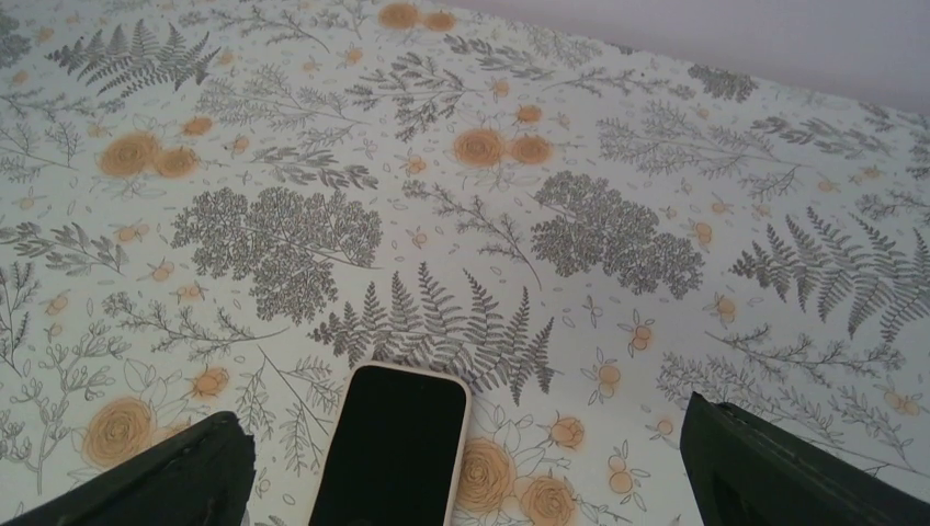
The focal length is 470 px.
Question: If I wanted my jaws lined up with the cream phone case at (370, 364), how far would I slide sideways? Roughly is fine.
Answer: left 7 centimetres

Question: What is the depth gap between the gripper fingertips and the cream phone case at (370, 364), along the approach direction only? Roughly is fine.
Answer: approximately 16 centimetres

